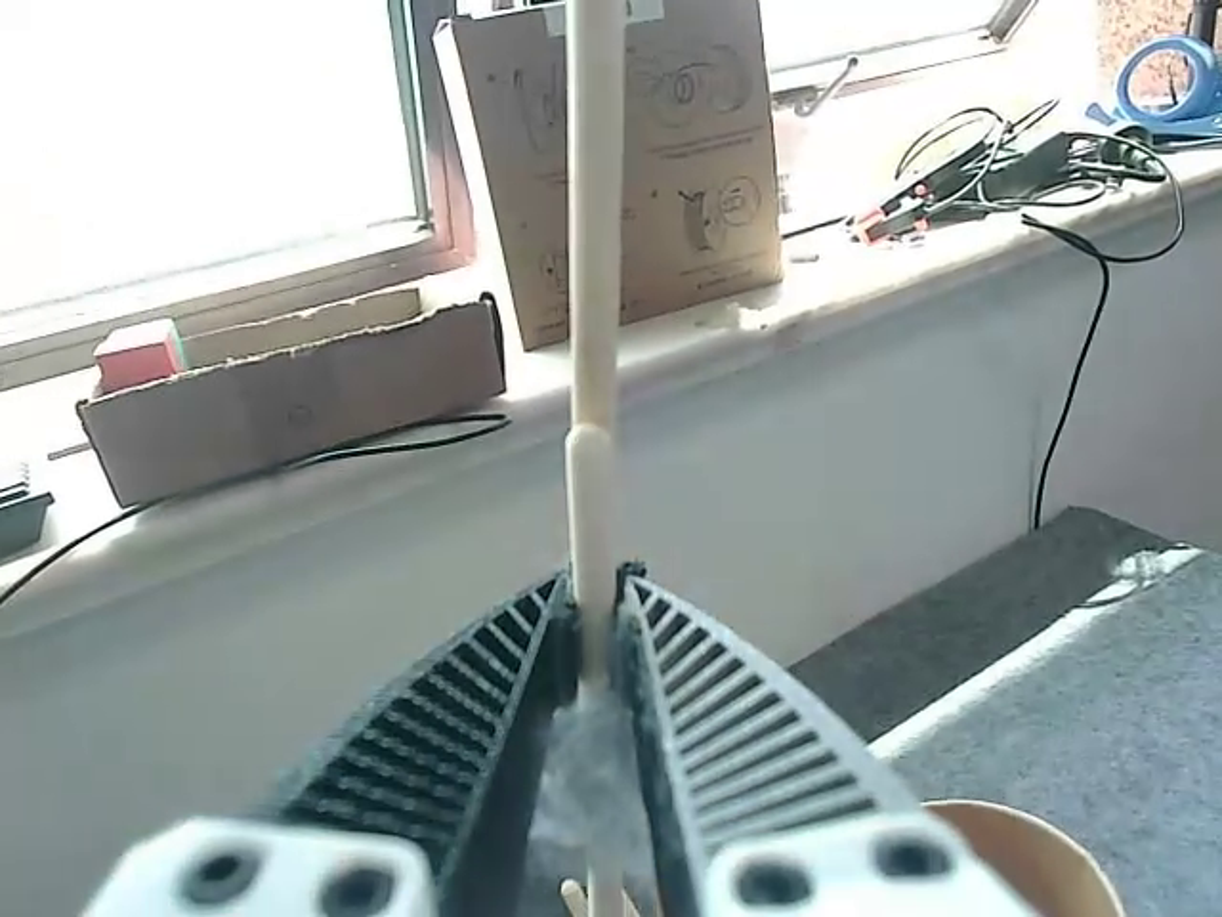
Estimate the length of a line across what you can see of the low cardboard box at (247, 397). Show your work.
Real size ≈ 18.0 cm
Edge pixels: (92, 442), (499, 326)
Apparent size = √((499 − 92)² + (442 − 326)²) = 423 px
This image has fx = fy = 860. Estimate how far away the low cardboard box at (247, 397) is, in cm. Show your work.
Distance = focal length × real size / apparent size = 860 × 18.0 / 423 = 36.6 cm
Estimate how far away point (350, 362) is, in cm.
39.1
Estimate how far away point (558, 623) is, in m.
0.125
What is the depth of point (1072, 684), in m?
0.555
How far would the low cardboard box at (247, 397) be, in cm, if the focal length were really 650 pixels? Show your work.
Distance = focal length × real size / apparent size = 650 × 18.0 / 423 = 27.7 cm
